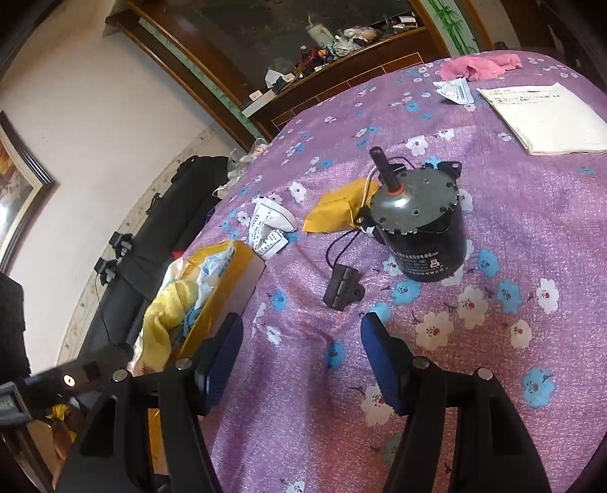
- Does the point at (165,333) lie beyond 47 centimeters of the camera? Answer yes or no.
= no
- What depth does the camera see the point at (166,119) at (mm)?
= 1316
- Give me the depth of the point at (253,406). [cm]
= 16.0
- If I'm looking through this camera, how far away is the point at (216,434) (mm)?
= 157
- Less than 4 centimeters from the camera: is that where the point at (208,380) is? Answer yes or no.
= no
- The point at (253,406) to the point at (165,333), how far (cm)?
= 11.2
